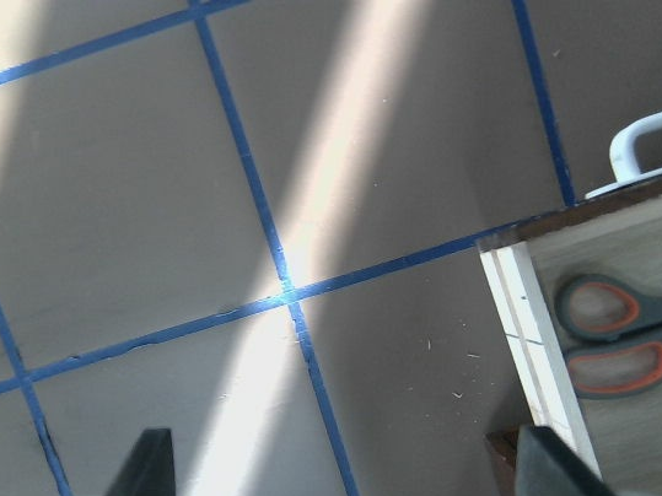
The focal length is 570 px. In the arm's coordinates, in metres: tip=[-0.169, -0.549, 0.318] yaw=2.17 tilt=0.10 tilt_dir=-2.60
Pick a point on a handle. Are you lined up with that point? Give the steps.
Handle: at (620, 152)
Going straight down, the gripper lands at: (326, 301)
Offset right in the picture ≈ 0.163 m
Offset up in the picture ≈ 0.097 m
Picture right, in the arm's axes = (cos(yaw), sin(yaw)) = (cos(2.17), sin(2.17)) = (-0.564, 0.826)
Picture up, in the arm's axes = (-sin(yaw), cos(yaw)) = (-0.826, -0.564)
Move = offset right × picture right + offset up × picture up = 0.163 × (-0.564, 0.826) + 0.097 × (-0.826, -0.564) = (-0.172, 0.080) m
Target = tip + move = (-0.169, -0.549) + (-0.172, 0.080) = (-0.341, -0.469) m
Length of the move = √((-0.172)² + 0.080²) = 0.190 m
Lined up (within 0.02 m)? 0.190 ≥ 0.02, so no
